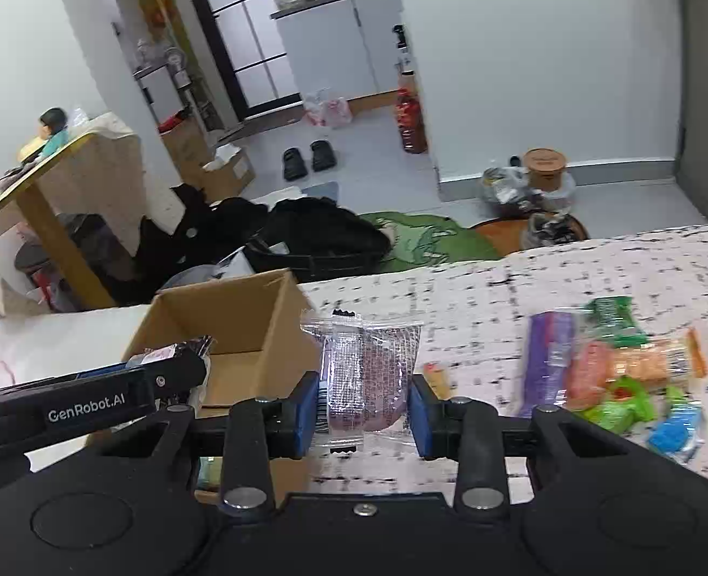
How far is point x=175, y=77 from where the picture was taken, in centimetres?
244.9
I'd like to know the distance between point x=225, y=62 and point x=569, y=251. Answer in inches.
122.6
